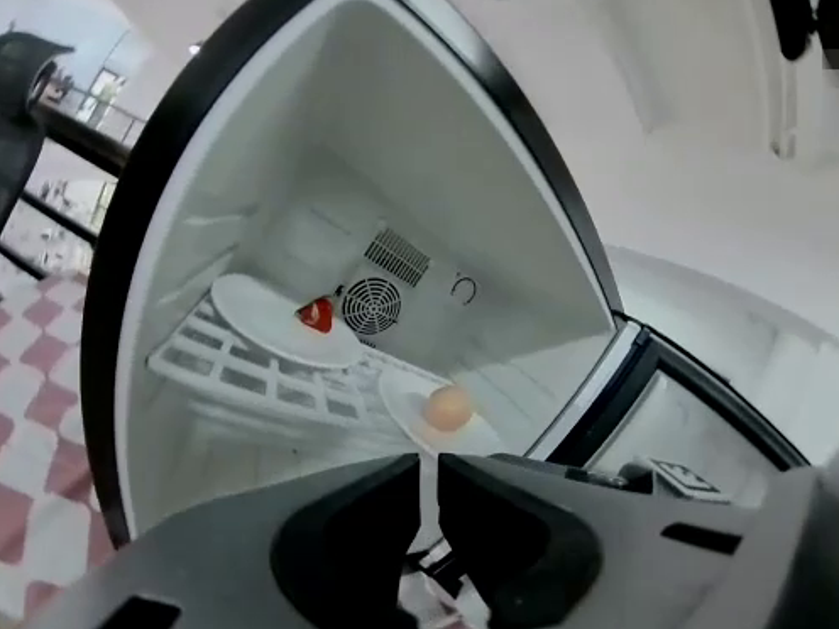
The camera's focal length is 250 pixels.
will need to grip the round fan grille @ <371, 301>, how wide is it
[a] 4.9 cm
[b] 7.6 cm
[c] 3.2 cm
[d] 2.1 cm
[b]
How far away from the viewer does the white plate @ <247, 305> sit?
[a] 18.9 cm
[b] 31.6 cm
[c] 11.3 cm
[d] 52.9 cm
[a]
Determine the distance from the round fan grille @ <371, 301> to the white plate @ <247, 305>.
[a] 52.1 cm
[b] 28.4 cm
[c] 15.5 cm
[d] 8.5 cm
[c]
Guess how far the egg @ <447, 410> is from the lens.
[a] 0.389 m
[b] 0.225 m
[b]
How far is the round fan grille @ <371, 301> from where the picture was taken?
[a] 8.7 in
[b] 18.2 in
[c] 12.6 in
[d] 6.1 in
[c]
